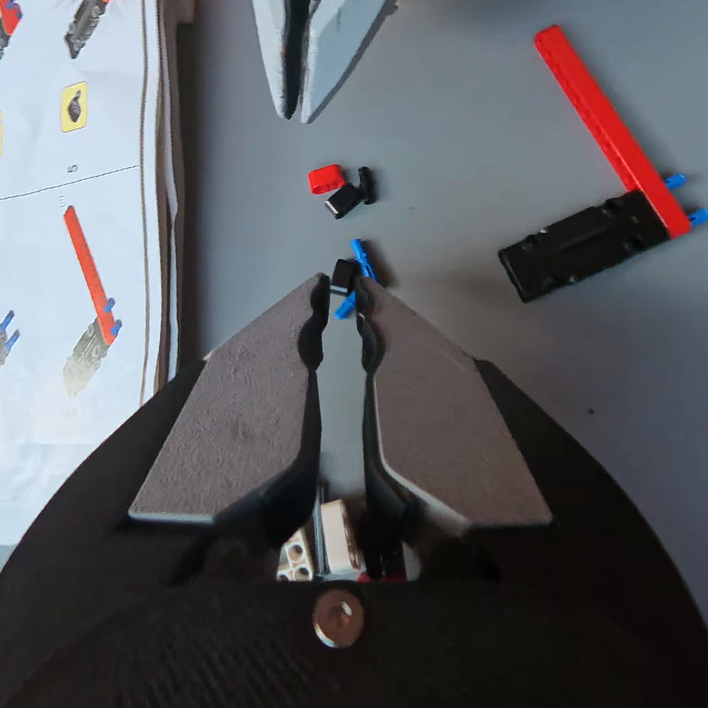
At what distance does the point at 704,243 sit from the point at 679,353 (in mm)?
44

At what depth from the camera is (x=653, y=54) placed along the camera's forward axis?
0.17 meters

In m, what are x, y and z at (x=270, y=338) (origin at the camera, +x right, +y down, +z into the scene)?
(-0.020, -0.005, 0.101)

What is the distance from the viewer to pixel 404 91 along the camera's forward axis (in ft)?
0.61

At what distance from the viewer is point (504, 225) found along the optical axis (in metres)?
0.17

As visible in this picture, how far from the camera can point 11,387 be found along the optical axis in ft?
0.63

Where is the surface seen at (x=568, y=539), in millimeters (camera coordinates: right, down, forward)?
(31, 26, 65)

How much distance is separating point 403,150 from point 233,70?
0.10 metres

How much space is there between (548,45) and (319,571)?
23.1cm

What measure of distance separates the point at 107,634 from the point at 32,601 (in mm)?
14

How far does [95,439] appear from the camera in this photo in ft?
0.59

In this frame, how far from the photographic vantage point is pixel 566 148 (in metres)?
0.17

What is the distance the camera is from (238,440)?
0.254 feet

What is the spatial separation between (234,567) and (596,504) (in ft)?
0.18

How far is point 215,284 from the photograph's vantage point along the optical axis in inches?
7.50

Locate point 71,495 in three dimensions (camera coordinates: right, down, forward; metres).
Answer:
(-0.045, 0.022, 0.068)

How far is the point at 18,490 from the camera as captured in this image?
0.19m
